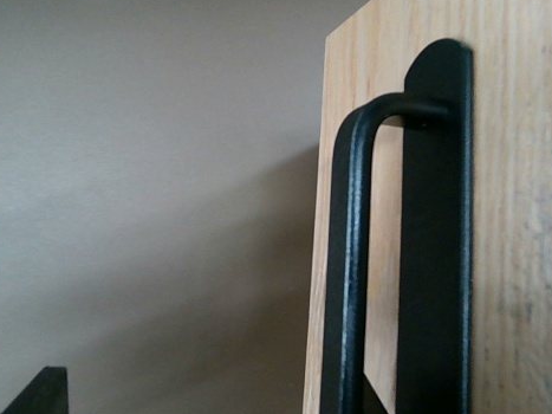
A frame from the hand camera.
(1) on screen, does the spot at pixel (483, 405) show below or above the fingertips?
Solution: below
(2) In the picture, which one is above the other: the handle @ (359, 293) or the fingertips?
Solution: the handle @ (359, 293)
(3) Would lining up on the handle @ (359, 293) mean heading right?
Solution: yes
